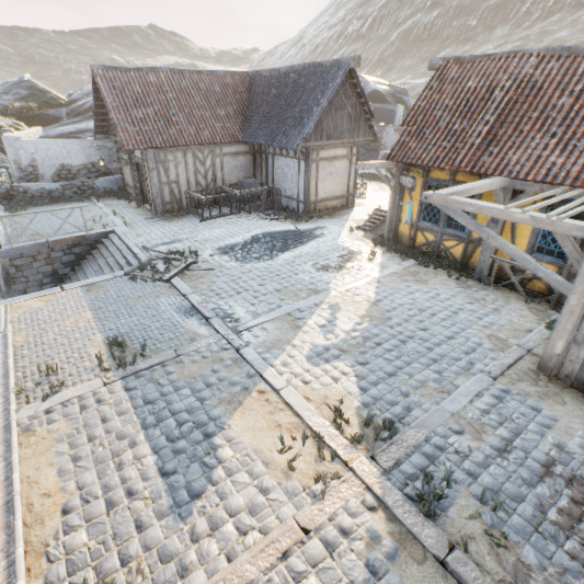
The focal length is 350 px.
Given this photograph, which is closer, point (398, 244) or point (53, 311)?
point (53, 311)

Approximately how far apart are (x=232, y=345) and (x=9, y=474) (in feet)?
13.2

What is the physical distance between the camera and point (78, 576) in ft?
12.7

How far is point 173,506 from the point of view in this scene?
4.57 meters

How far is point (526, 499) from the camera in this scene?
4.85 metres

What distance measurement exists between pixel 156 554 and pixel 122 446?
68.1 inches

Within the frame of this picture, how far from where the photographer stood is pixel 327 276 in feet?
34.4

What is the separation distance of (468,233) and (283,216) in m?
7.92

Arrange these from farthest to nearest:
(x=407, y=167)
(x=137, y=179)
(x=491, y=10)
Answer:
(x=491, y=10) → (x=137, y=179) → (x=407, y=167)

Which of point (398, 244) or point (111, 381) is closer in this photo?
point (111, 381)

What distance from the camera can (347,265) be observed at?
11.2 meters

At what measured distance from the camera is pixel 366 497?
478 centimetres

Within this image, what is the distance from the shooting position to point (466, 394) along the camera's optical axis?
6442 mm

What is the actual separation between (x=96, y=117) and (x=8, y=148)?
4688mm

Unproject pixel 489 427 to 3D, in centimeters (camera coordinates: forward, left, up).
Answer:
(584, -314, -216)

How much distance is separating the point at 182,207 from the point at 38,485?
13.2m

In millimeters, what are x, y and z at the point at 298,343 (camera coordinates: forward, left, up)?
(7645, -127, -1098)

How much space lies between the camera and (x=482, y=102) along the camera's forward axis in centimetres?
1011

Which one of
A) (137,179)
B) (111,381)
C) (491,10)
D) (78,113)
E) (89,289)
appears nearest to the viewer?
(111,381)

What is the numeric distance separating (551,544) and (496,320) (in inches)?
201

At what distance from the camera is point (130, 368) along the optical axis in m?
6.81

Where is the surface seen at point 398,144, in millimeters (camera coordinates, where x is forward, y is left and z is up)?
(11312, -3396, 4780)

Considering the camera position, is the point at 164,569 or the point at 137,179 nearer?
the point at 164,569
